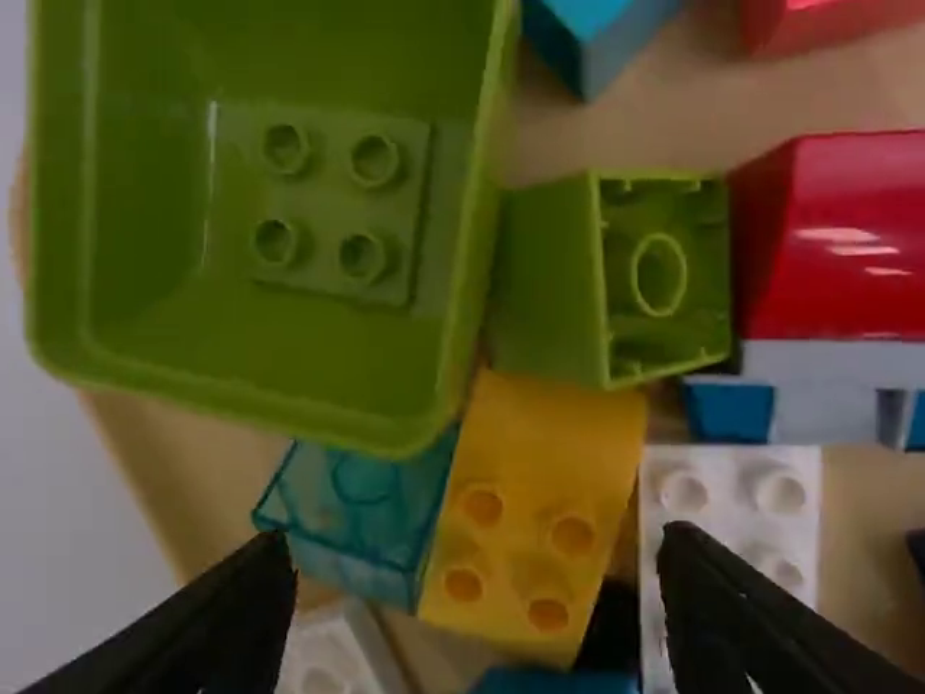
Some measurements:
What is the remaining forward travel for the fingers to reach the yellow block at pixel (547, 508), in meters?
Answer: It's 0.012 meters.
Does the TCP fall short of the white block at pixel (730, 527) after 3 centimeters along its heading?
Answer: no
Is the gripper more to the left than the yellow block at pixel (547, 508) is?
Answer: yes
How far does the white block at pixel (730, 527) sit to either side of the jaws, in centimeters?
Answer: It's 4.9 centimeters right.
